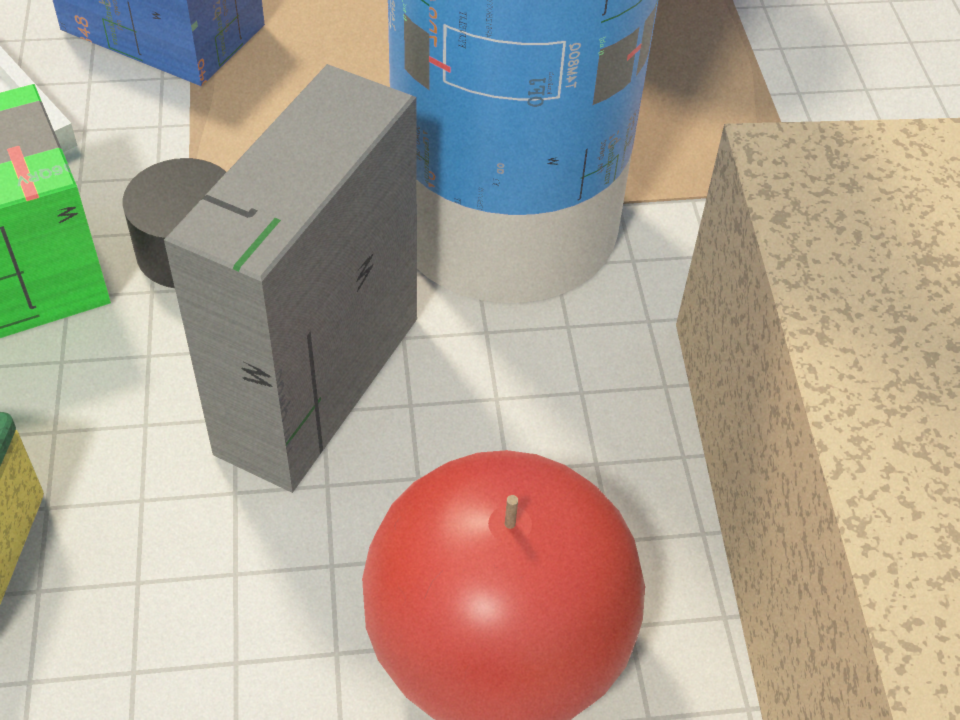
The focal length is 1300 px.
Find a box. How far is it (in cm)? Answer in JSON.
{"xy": [301, 273], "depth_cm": 31.6}
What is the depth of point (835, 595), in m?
0.274
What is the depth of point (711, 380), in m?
0.370
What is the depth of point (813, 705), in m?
0.291
